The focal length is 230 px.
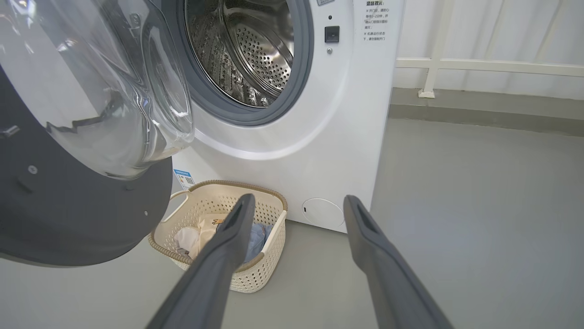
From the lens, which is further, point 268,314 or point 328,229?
point 328,229

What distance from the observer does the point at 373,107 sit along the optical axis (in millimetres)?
352

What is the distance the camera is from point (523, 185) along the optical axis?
0.658 metres

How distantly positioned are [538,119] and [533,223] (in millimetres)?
557

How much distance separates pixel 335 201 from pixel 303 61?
0.973ft

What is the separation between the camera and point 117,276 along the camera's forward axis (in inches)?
21.56

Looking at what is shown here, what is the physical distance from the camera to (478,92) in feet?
3.398

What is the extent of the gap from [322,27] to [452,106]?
899 millimetres

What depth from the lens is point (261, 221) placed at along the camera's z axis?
60.4cm

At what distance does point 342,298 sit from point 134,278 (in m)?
0.494

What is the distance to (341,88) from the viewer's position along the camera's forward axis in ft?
1.200

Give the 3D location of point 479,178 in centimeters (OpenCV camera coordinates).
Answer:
(59.9, 4.7, 70.3)

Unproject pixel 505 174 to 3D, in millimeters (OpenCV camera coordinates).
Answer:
(689, 34, 705)

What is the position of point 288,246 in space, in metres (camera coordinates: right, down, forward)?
(-0.006, 0.210, 0.575)

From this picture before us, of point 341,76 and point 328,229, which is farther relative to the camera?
point 328,229

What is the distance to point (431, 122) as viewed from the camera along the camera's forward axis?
101.2 centimetres

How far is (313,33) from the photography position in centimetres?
33.7

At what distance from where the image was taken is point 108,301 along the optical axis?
49.8 centimetres

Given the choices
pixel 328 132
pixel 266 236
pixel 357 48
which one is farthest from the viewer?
pixel 266 236

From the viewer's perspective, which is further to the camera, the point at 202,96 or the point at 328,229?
the point at 328,229

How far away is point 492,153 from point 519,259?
0.456 metres

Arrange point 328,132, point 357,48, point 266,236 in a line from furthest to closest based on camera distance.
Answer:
point 266,236, point 328,132, point 357,48

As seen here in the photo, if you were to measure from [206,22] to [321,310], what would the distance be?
2.142 feet
